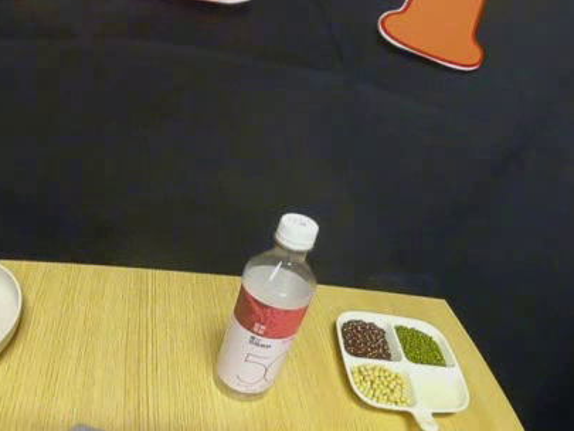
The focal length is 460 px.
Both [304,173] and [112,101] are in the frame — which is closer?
[112,101]

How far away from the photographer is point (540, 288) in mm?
764

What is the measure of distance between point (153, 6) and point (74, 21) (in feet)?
0.29

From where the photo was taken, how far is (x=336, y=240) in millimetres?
658

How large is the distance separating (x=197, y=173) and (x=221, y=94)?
12.0 centimetres

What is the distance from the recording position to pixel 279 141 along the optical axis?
1.868 feet

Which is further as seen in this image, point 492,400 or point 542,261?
point 542,261

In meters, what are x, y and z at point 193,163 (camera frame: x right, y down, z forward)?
(-0.110, -0.075, 0.563)

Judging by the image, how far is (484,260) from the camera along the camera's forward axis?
723 millimetres

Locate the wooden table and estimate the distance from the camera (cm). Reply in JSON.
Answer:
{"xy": [145, 357], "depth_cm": 38.9}

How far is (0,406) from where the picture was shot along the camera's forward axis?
0.949 feet

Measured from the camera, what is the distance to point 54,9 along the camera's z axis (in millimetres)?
433

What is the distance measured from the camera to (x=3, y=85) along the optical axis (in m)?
0.46

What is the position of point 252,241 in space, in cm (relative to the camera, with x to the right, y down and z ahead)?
(-4.6, 4.1, 63.1)

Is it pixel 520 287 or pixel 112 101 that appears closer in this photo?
pixel 112 101

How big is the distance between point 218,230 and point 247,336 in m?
0.29

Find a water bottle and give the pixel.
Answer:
(269, 306)

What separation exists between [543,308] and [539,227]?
0.20 meters

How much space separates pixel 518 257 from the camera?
0.73 metres
